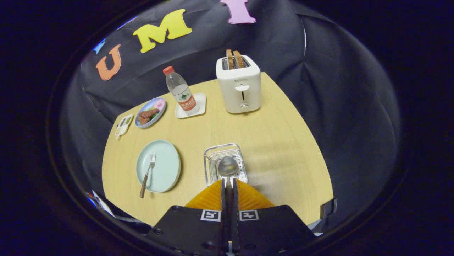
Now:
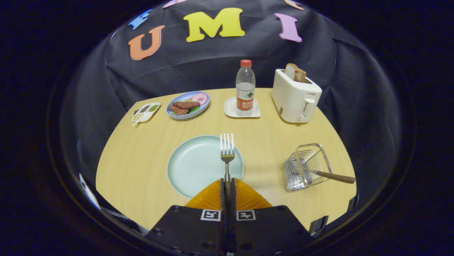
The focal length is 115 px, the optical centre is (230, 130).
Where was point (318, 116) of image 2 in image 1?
[276, 99]
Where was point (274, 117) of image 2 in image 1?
[221, 110]
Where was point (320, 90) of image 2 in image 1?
[255, 73]
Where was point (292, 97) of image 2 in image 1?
[222, 88]
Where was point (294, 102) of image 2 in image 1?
[226, 92]
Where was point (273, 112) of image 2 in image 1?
[221, 105]
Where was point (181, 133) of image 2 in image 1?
[145, 139]
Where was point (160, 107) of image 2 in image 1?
[133, 118]
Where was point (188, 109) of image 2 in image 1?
[149, 117]
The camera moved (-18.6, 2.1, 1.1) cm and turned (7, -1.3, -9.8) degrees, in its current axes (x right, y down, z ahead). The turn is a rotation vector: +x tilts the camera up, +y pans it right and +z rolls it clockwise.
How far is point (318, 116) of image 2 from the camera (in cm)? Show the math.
Same point in image 1: (276, 99)
Lens distortion: too large to triangulate
Depth ~ 40.5 cm
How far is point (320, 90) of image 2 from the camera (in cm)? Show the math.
Same point in image 1: (255, 73)
Lens distortion: too large to triangulate
Depth ~ 25.4 cm
